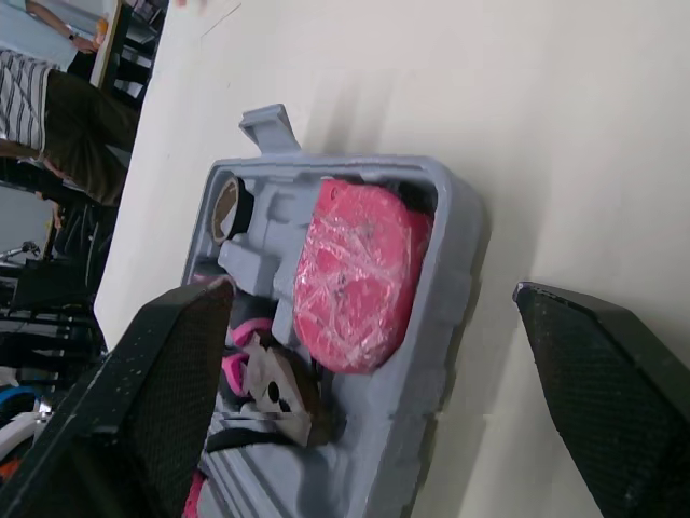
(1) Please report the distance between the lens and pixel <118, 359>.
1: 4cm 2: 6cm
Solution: 2
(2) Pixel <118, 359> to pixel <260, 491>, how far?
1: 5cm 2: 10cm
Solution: 2
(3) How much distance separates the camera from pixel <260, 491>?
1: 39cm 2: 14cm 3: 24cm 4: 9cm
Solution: 2
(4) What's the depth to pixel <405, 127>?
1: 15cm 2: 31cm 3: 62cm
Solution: 1
